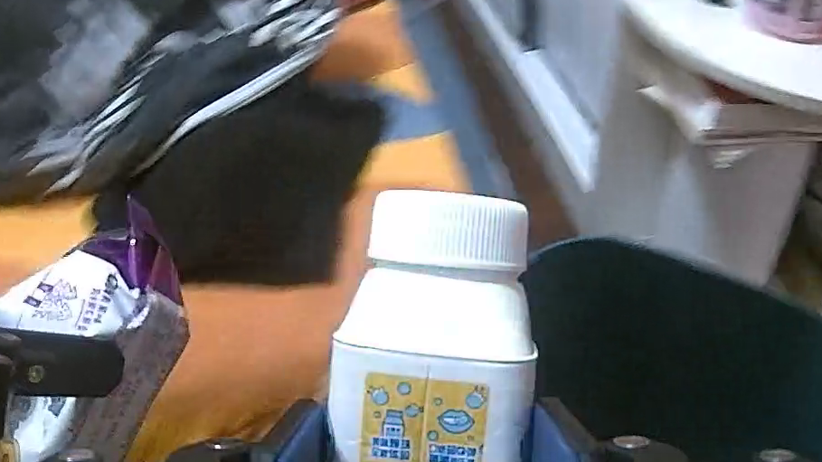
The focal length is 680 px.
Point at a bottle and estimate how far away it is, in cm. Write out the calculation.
Position in the image: (431, 393)
Opposite edges: (327, 392), (532, 403)
Apparent size = √((532 − 327)² + (403 − 392)²) = 205 px
Physical size ≈ 3.8 cm
Distance = focal length × physical size ÷ apparent size = 680 × 3.8 ÷ 205 = 12.6 cm
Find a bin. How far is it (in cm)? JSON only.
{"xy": [716, 364], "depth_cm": 40.2}
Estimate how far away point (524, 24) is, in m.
1.27
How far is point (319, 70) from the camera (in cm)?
64.1
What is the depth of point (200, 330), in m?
0.44
